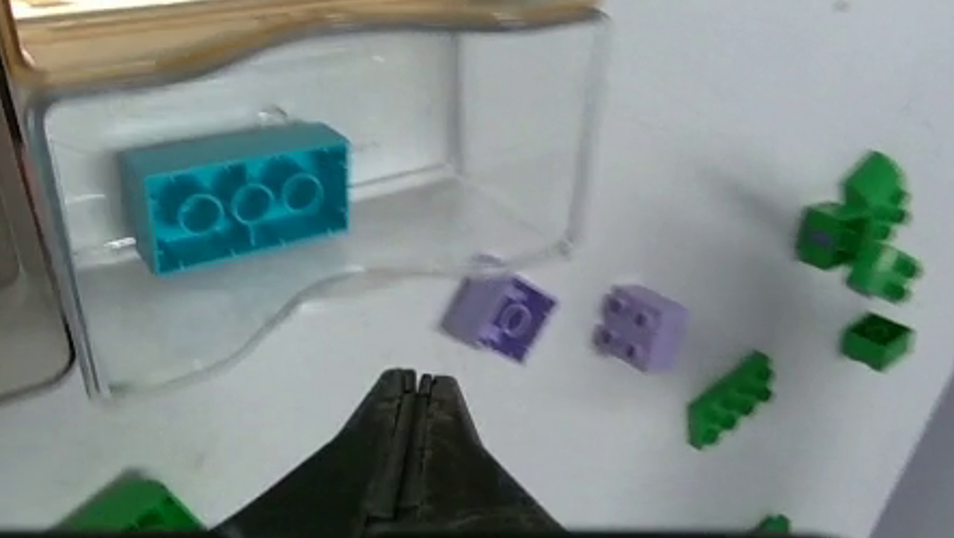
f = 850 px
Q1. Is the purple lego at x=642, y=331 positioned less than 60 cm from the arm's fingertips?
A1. Yes

